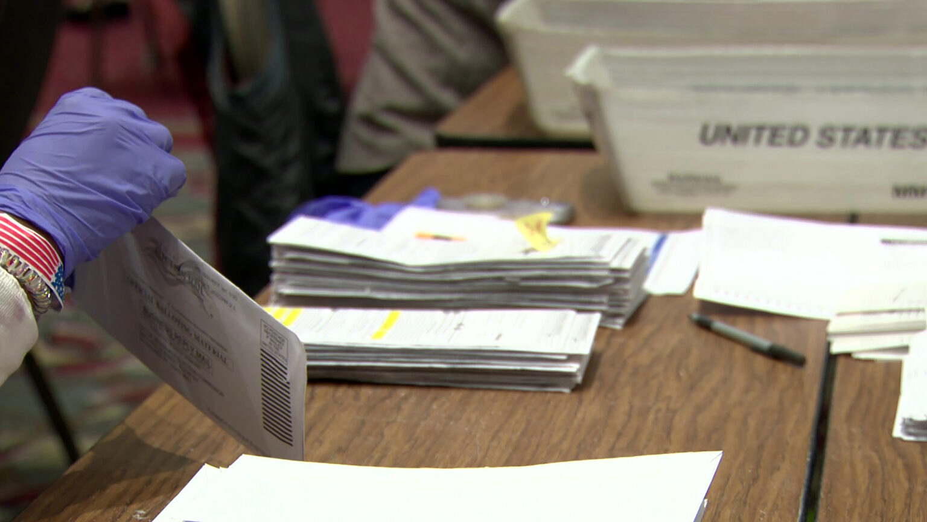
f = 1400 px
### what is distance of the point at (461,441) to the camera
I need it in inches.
Looks like 38.3 in.

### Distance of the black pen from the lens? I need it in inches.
It's roughly 42.3 in from the lens.

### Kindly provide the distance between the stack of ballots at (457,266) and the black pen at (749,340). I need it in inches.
Roughly 9.2 in.

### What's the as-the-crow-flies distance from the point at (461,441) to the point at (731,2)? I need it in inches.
Estimated: 27.5 in.

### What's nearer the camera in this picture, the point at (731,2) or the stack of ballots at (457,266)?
the stack of ballots at (457,266)

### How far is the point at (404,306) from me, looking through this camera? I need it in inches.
Roughly 44.3 in from the viewpoint.

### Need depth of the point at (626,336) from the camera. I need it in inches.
The camera is 43.3 in from the point at (626,336).

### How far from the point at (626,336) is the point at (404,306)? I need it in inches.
7.0 in

